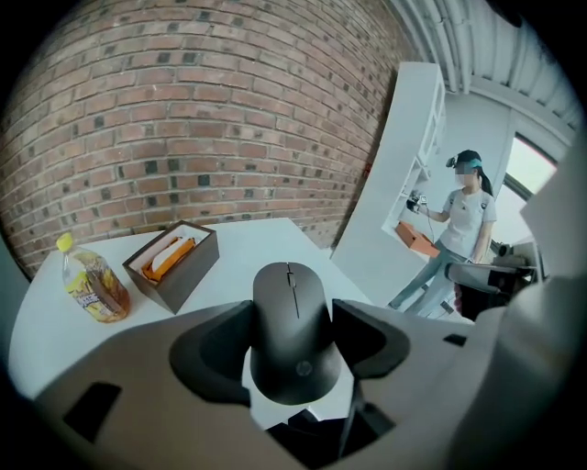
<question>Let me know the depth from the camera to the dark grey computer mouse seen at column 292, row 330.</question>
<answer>75 mm</answer>
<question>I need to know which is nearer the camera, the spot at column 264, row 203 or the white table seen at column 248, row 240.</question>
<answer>the white table seen at column 248, row 240</answer>
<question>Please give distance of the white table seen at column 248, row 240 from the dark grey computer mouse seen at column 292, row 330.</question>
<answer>433 mm</answer>
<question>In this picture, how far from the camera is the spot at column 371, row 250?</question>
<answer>913 mm</answer>
